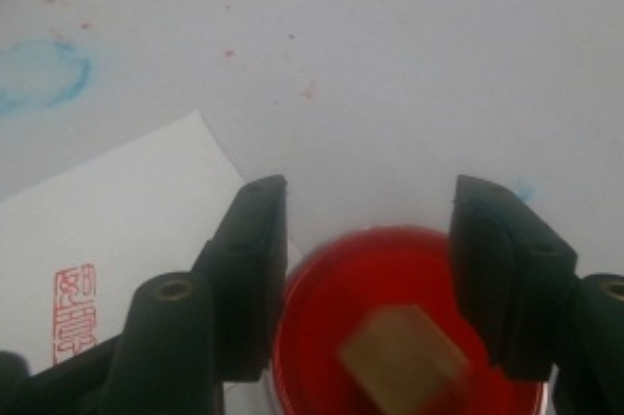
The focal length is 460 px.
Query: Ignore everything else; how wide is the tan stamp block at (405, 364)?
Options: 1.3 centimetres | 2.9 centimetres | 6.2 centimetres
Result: 2.9 centimetres
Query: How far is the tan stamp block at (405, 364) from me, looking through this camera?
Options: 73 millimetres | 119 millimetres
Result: 119 millimetres
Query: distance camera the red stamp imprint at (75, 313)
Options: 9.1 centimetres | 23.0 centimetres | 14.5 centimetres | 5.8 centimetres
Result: 14.5 centimetres
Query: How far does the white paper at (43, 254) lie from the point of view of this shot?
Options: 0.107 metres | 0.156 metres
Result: 0.156 metres
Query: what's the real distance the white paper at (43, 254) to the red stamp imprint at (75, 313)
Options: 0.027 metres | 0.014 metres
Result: 0.027 metres
